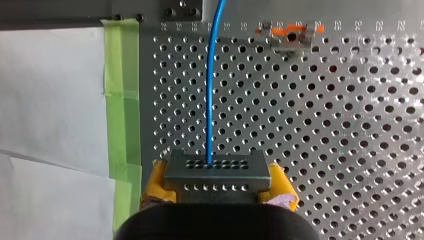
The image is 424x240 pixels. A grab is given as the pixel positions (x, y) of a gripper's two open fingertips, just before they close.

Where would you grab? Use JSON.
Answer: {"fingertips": [[288, 66], [294, 14]]}

